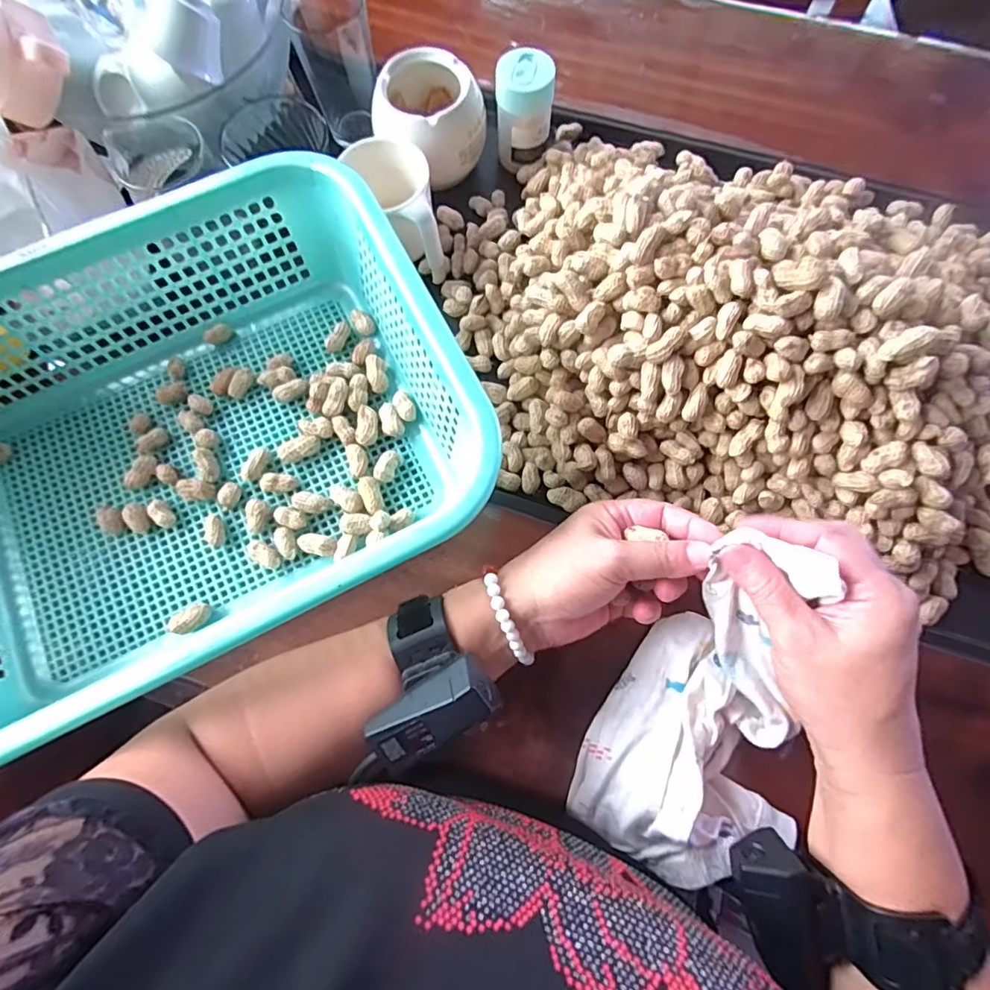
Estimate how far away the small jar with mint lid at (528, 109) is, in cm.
45.8
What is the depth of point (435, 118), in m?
0.430
